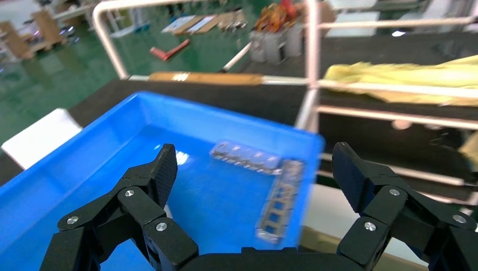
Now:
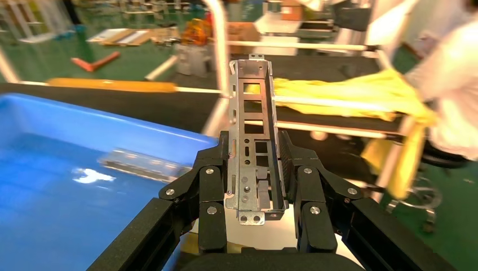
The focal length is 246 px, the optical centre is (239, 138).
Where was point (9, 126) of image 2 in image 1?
[138, 119]
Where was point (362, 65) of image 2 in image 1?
[465, 42]
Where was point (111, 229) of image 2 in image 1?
[228, 212]
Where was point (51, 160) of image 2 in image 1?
hidden
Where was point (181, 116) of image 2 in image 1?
[272, 109]
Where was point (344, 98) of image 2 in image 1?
[443, 84]
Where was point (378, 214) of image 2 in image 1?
on the gripper
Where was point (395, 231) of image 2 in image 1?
on the gripper
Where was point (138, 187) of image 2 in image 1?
[244, 176]
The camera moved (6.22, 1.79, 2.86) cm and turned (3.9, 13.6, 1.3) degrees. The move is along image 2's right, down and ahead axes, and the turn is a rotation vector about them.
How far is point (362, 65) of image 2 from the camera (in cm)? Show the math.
Match in image 1: (465, 42)
Lens distortion: small
Corrected for the turn = (465, 42) rotated by (-3.9, -13.6, -1.3) degrees = (370, 70)
Shift in x = 370 - 362 = 8 px, too small to triangulate
Estimated depth ≈ 124.3 cm
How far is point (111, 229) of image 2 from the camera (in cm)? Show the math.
Match in image 1: (228, 212)
Lens distortion: small
Corrected for the turn = (228, 212) rotated by (-3.9, -13.6, -1.3) degrees = (169, 235)
Shift in x = 169 - 111 = 58 px
Pixels from centre = 169 - 239 = -70 px
Depth = (focal length × move right - pixels from centre × move ahead) / shift = (246 × 6.22 - (-70) × 2.86) / 58 = (1530.12 - (-200.2)) / 58 = 1730.32 / 58 = 29.8 cm
